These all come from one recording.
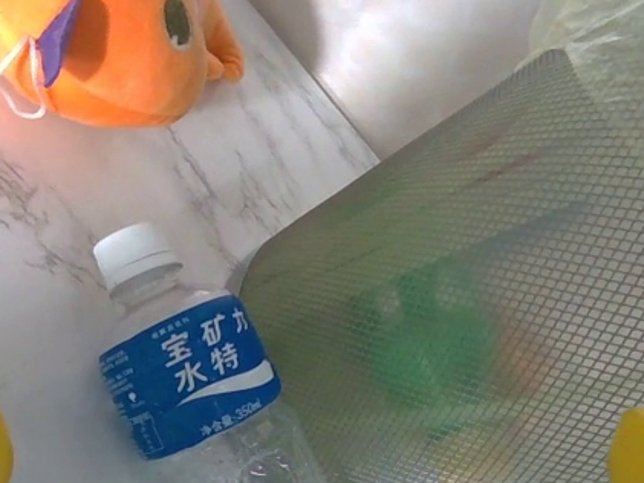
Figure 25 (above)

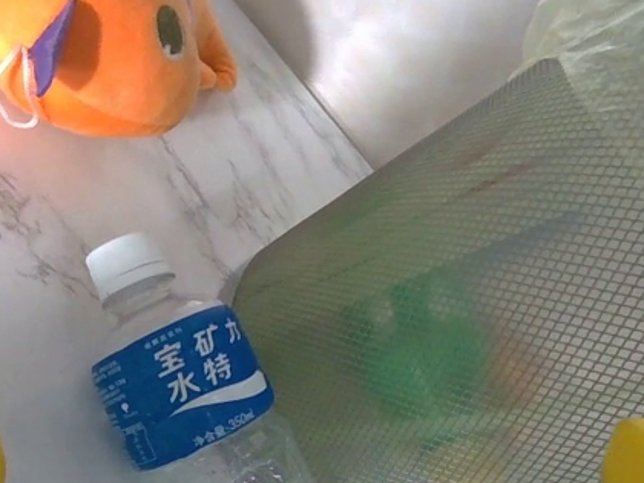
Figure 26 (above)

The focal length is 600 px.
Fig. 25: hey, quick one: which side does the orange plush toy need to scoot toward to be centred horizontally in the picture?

Right.

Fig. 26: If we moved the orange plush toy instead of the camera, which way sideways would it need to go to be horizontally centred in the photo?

Right.

